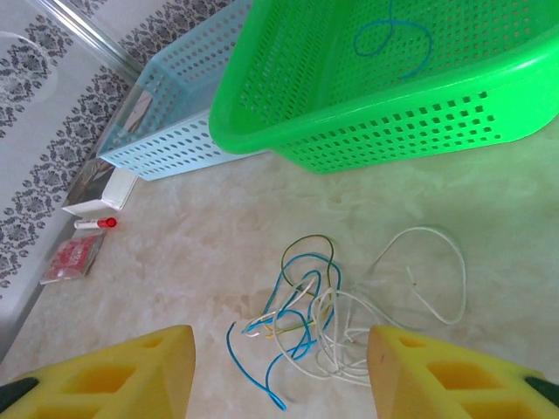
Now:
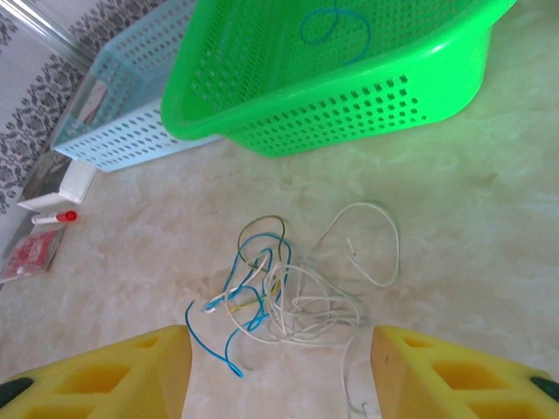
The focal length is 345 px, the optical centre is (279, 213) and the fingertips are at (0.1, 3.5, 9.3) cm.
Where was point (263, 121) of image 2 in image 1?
[317, 137]
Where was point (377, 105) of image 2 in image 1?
[442, 123]
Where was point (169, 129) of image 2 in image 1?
[216, 141]
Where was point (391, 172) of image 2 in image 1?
[455, 195]
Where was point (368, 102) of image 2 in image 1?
[431, 121]
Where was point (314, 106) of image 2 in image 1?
[376, 122]
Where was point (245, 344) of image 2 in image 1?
[287, 372]
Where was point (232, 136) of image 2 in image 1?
[281, 150]
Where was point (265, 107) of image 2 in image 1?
[321, 123]
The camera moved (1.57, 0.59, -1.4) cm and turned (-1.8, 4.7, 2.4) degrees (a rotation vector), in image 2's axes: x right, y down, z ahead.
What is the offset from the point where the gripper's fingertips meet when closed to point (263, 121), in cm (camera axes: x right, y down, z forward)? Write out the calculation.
Match in image 1: (317, 137)
Lens distortion: small
With the camera's turn undone = (317, 137) rotated by (1.8, -4.7, -2.4) degrees = (285, 125)
Disparity in x = 285 - 263 = 22 px
Pixels from centre = 285 - 279 = 6 px
Depth = (focal length * move right - pixels from centre * move ahead) / disparity = (345 * 1.57 - 6 * (-1.4)) / 22 = (541.65 - (-8.4)) / 22 = 550.05 / 22 = 25.0 cm
Right of the camera = (x - centre x) * depth / focal length = (263 - 279) * 25.0 / 345 = -1.2 cm
Down from the camera = (y - centre y) * depth / focal length = (121 - 213) * 25.0 / 345 = -6.7 cm
From the fingertips = (right, down, depth) - fingertips = (-1.2, -6.7, 25.0) - (0.1, 3.5, 9.3) = (-1.3, -10.2, 15.7) cm
Would the fingertips close on that exact spot? no
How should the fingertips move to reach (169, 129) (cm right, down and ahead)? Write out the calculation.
Match in image 1: (216, 141)
Lens distortion: small, but there's too little parallax to triangulate reliably
Estimated depth: about 26.7 cm
Right of the camera = (x - centre x) * depth / focal length = (169 - 279) * 26.7 / 345 = -8.5 cm
Down from the camera = (y - centre y) * depth / focal length = (129 - 213) * 26.7 / 345 = -6.5 cm
From the fingertips = (right, down, depth) - fingertips = (-8.5, -6.5, 26.7) - (0.1, 3.5, 9.3) = (-8.6, -10.0, 17.4) cm
Would the fingertips close on that exact spot? no
